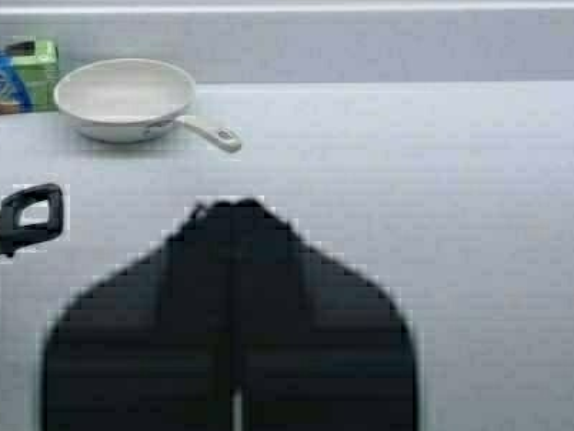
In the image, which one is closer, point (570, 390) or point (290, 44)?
point (570, 390)

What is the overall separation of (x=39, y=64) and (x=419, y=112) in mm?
446

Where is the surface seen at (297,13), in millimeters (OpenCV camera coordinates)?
(13, -244, 1102)

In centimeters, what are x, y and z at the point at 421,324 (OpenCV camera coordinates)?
(11.3, 9.2, 78.1)

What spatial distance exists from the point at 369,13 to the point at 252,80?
0.548 feet

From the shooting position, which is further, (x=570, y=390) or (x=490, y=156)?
(x=490, y=156)

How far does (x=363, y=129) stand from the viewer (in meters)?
1.060

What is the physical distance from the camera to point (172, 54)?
112.1 cm

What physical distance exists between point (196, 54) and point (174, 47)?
0.091 ft

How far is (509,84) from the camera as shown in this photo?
116.8 cm

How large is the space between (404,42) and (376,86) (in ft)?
0.213

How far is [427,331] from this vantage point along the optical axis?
77.5cm

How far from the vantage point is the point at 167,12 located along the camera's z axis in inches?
42.90

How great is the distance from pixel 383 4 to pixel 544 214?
35.0 cm

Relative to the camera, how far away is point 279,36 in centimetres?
111.9

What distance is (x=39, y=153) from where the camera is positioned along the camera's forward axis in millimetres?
992

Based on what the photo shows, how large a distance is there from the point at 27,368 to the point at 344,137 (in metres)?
0.468

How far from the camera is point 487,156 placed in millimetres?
1020

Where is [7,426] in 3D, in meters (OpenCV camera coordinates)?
(-0.203, 0.154, 0.673)

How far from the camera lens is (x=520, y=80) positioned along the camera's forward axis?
3.860ft
